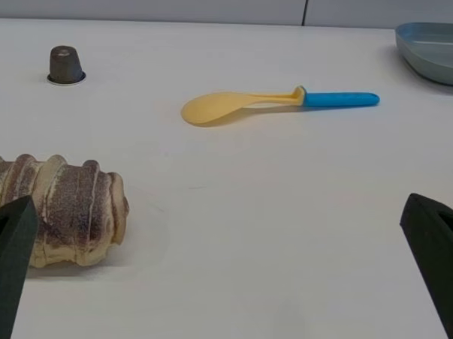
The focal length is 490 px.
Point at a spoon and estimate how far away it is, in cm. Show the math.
Position in the image: (210, 106)
Opposite edges: (181, 111), (355, 92)
Size in pixels = √((355 - 181)² + (111 - 92)²) = 175 px
Actual size ≈ 15.4 cm
Depth = focal length · actual size / size in pixels = 490 · 15.4 / 175 = 43.1 cm
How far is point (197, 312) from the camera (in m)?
0.245
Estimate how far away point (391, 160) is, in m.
0.360
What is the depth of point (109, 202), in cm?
25.6
